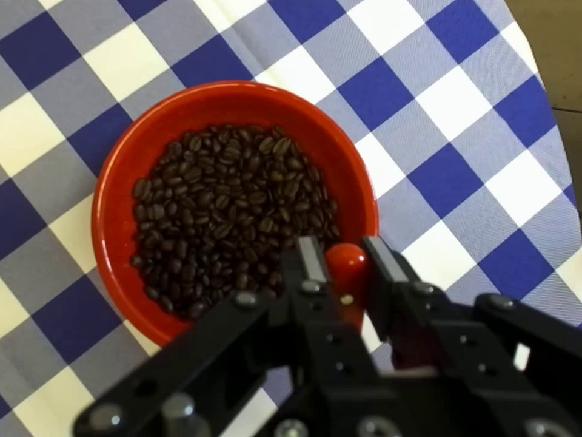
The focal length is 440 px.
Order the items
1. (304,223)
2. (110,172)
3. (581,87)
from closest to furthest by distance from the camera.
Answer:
(110,172) → (304,223) → (581,87)

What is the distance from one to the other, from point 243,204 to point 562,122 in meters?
1.333

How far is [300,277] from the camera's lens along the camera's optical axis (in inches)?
5.56

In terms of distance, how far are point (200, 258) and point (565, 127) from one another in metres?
1.370

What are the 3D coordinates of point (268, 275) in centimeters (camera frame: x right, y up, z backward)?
(-1.5, -3.8, -29.4)

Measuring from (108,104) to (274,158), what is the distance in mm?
123

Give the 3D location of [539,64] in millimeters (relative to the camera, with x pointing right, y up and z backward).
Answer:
(707, 442, -1336)

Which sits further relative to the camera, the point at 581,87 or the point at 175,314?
the point at 581,87

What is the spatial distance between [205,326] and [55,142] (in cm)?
24.7

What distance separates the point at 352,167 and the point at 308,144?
0.036 meters

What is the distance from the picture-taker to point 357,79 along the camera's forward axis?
33.7cm

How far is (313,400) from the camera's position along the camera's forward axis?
8.9 cm

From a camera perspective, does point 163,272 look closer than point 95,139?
Yes

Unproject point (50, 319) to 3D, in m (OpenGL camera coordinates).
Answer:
(-0.160, -0.067, -0.283)

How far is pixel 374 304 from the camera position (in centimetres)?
15.0

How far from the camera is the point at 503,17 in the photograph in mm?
362

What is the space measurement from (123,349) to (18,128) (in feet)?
0.547

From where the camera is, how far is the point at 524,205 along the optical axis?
351 millimetres

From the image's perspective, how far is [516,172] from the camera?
0.352 m

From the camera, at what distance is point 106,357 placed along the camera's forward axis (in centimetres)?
28.7

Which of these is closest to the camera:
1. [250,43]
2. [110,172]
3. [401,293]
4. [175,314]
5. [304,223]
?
[401,293]

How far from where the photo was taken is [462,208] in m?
0.342

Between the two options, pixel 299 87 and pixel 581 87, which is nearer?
pixel 299 87
